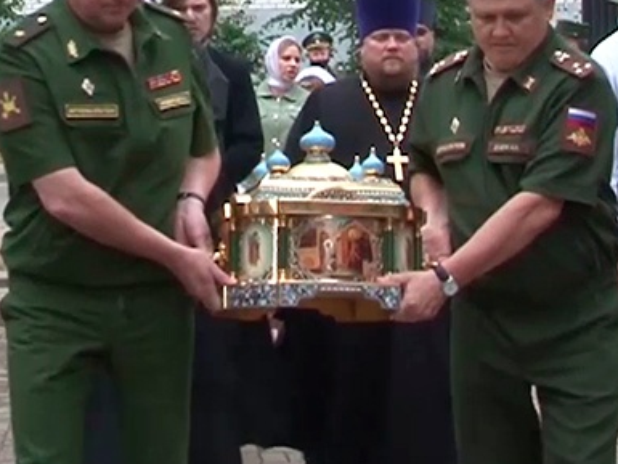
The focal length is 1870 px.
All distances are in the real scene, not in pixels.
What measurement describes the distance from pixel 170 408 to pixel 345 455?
275 centimetres

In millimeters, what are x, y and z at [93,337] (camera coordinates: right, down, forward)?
(-547, 269, 4757)

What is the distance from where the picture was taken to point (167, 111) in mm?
4850

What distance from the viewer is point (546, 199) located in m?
4.82

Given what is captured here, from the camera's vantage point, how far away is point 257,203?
21.0ft

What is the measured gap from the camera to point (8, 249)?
482 centimetres

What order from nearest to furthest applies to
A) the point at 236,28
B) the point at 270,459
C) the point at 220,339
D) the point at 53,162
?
the point at 53,162 < the point at 220,339 < the point at 270,459 < the point at 236,28

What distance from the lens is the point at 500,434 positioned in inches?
201

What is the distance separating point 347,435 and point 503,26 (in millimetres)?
2909

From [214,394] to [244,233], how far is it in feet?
3.14

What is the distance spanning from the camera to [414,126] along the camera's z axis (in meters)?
5.33

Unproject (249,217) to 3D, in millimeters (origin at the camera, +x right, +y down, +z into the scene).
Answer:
(-205, -50, 6433)

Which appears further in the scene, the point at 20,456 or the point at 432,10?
the point at 432,10

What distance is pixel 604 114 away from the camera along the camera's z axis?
4.94m

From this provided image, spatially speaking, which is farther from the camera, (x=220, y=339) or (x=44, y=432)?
(x=220, y=339)

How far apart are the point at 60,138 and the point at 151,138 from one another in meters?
0.25

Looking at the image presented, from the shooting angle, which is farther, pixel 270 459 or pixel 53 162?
pixel 270 459

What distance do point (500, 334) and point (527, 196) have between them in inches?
16.8

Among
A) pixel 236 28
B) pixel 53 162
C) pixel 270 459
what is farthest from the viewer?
pixel 236 28

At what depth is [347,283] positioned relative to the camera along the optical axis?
5.92m

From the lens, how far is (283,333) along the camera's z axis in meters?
7.52

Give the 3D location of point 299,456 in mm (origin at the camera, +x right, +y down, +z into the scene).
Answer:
(-46, 1052, 8786)

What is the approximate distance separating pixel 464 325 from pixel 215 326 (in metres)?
2.28
